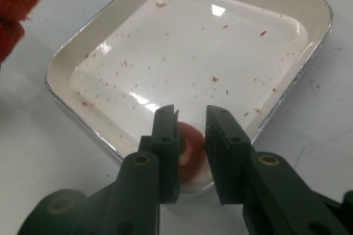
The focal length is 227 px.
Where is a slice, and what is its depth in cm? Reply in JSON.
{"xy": [189, 153], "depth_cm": 9.3}
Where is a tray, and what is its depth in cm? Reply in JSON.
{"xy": [316, 6], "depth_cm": 13.5}
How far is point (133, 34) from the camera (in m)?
0.181
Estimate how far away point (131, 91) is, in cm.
15.4
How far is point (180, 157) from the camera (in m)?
0.091
